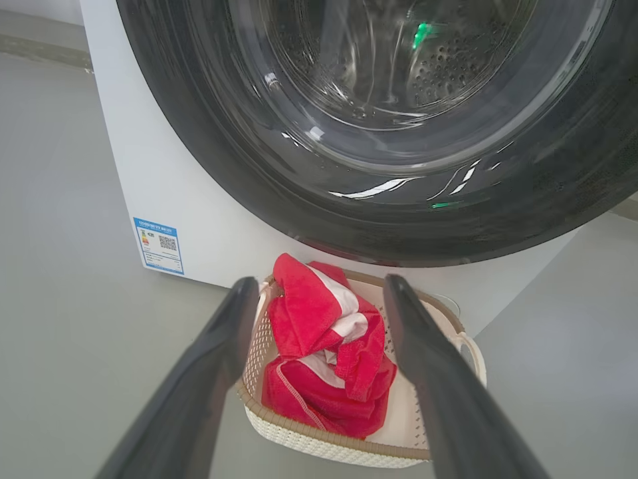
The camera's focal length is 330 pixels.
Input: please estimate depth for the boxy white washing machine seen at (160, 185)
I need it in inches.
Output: About 18.1 in
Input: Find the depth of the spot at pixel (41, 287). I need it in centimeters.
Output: About 54.7 cm
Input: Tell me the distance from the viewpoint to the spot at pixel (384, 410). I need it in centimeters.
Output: About 47.2 cm
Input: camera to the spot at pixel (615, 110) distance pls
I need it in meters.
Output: About 0.275 m
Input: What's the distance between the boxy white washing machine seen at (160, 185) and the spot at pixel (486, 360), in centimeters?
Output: About 64.6 cm
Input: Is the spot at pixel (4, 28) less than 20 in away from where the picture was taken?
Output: No
